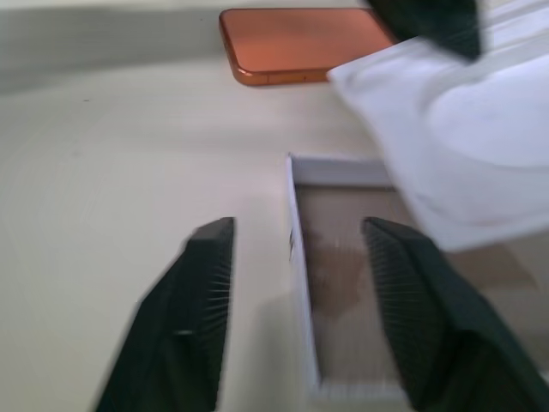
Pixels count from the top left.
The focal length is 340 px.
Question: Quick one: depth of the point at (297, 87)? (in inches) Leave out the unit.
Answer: 8.4

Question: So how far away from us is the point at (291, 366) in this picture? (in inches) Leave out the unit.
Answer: 4.1

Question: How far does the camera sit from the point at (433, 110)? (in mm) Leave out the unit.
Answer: 127

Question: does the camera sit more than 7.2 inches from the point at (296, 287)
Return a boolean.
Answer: False

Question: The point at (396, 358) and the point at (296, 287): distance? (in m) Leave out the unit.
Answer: 0.054

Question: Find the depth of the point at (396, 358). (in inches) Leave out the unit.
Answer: 2.9

